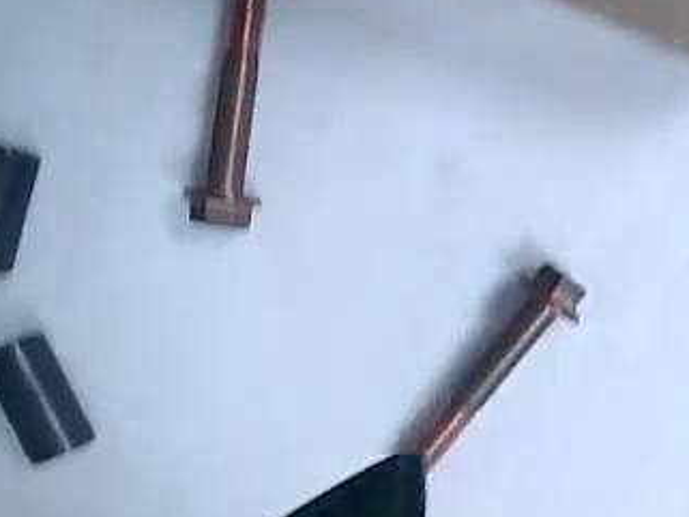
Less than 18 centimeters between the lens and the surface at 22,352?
no

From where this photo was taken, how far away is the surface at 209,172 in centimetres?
25.9

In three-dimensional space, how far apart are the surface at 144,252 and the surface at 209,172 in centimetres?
3.1

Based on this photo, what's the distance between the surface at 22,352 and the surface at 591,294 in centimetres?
14.9

